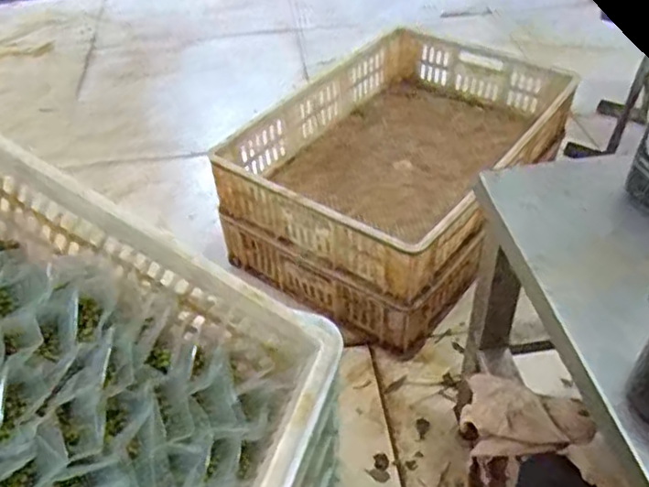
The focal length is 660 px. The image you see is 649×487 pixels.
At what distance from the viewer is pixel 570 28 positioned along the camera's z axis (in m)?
1.771

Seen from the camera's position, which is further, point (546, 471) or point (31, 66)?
point (31, 66)

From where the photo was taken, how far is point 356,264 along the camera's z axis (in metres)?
0.996

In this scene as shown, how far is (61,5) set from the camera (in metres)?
2.120

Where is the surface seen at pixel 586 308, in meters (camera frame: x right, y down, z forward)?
(0.219, 0.054, 0.548)

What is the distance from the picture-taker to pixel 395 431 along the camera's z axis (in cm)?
95.3

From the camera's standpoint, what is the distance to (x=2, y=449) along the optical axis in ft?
1.821

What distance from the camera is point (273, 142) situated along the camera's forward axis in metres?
1.203

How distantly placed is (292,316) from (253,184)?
40.8 cm

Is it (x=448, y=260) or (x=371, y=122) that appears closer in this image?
(x=448, y=260)

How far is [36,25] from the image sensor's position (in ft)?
6.687

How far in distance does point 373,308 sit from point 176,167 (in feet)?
2.214

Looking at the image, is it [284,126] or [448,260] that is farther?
[284,126]

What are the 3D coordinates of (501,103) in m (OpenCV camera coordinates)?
(0.364, -0.288, 1.351)

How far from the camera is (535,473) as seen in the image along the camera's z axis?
2.223 feet

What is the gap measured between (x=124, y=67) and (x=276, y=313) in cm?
157.1

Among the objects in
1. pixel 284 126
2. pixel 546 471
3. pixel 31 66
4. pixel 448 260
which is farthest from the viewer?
pixel 31 66

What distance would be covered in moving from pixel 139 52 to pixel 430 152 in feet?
3.798

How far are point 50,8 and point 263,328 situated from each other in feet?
5.998

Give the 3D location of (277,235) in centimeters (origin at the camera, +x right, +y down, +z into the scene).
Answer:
(-7.7, -1.3, 107.8)

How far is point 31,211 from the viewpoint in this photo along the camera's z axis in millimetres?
719

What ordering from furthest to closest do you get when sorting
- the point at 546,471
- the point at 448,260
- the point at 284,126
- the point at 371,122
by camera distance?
the point at 371,122, the point at 284,126, the point at 448,260, the point at 546,471

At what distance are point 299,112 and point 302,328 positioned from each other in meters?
0.641
